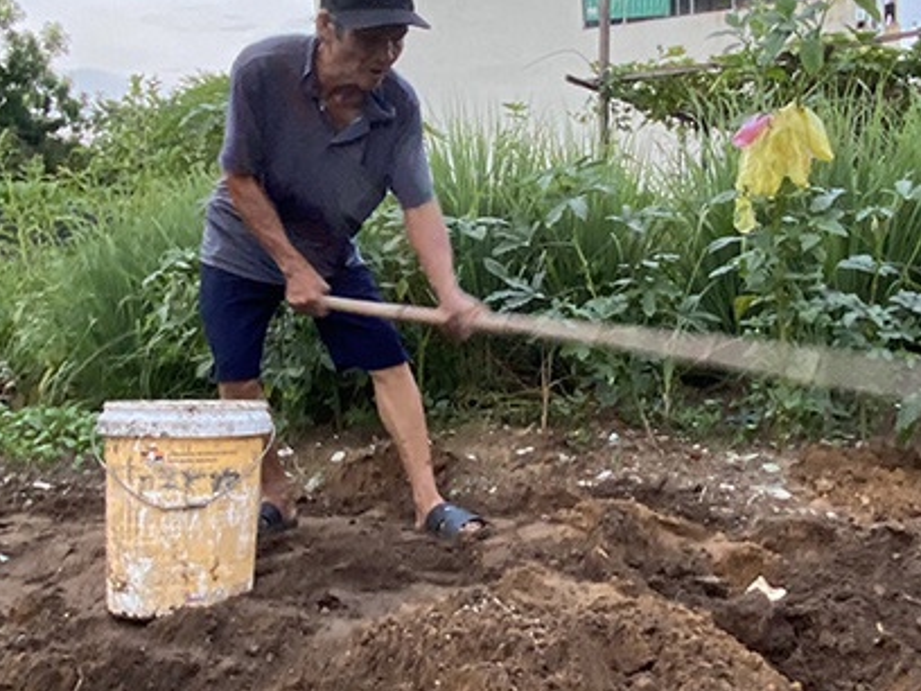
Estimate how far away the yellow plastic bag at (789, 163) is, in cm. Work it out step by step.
Edge pixels: (734, 221), (832, 145)
Physical size ≈ 33.3 cm
Apparent size = √((832 - 734)² + (221 - 145)²) = 124 px
Focal length ≈ 1220 px
Depth = focal length · physical size / apparent size = 1220 · 33.3 / 124 = 327.6 cm
